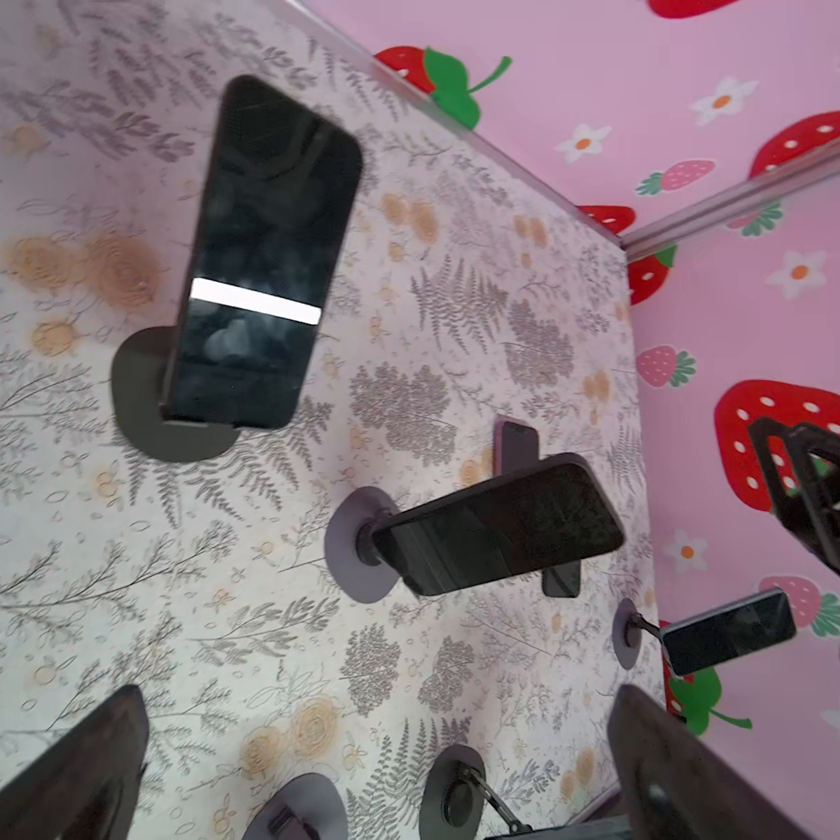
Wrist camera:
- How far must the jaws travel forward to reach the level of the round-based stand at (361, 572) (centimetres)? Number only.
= 22
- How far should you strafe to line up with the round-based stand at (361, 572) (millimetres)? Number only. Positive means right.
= -18
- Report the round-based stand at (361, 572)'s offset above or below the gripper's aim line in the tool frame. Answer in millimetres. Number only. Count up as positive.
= -166
